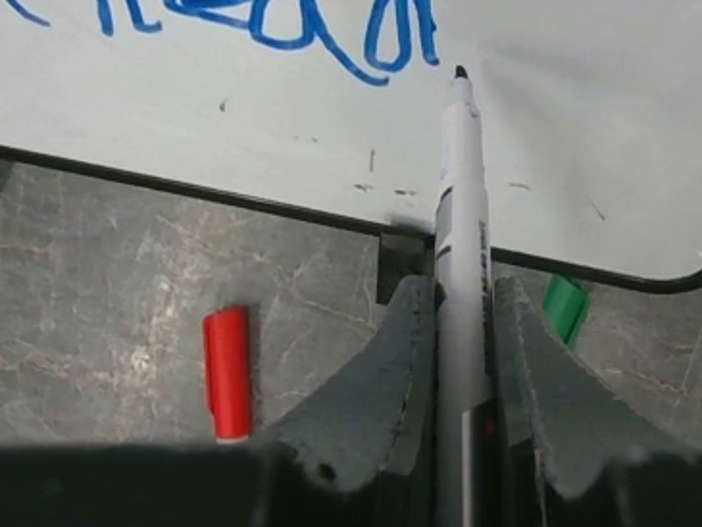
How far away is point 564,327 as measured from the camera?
254 millimetres

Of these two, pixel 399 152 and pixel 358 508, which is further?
pixel 399 152

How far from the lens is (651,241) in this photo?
0.219 m

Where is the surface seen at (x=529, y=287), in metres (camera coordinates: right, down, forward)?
(0.058, 0.008, 0.261)

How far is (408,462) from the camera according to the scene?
0.079 meters

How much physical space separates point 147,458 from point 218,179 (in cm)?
21.7

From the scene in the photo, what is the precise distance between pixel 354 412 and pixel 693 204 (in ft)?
0.486

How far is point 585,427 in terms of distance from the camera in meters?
0.080

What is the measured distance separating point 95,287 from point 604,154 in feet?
0.570

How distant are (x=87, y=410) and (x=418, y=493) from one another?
0.228 metres

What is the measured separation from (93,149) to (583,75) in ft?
0.475

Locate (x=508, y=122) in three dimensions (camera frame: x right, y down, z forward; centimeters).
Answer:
(3.9, -3.5, 20.1)

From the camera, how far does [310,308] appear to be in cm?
27.6

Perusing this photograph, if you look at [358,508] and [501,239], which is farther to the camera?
[501,239]

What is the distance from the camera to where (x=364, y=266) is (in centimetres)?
27.2

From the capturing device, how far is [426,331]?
0.115m

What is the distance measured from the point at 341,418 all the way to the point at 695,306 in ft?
0.659

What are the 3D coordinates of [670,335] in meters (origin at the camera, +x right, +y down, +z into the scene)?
(0.103, 0.024, 0.256)

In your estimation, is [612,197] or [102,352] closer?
[612,197]

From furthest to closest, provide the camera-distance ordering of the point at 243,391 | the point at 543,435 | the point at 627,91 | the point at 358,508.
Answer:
1. the point at 243,391
2. the point at 627,91
3. the point at 543,435
4. the point at 358,508

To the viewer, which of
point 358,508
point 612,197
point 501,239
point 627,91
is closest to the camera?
point 358,508

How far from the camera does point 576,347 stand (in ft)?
0.860

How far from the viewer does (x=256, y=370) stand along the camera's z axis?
0.924ft
